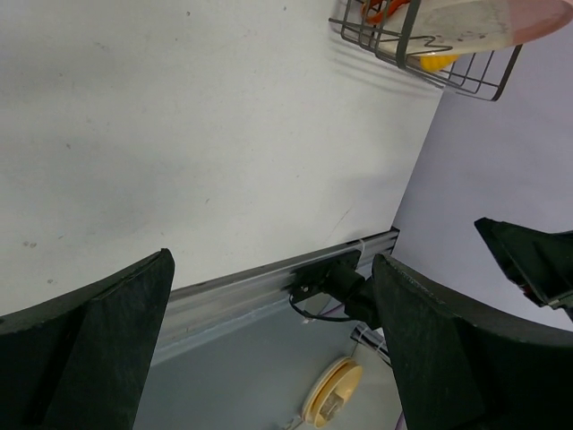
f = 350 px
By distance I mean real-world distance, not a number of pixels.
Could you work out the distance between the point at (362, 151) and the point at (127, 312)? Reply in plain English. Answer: Around 52.4 cm, point to point.
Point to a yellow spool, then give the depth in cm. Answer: (333, 394), 90.6 cm
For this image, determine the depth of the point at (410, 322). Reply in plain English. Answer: Close to 10.3 cm.
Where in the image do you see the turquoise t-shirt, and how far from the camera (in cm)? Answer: The camera can't see the turquoise t-shirt from here.
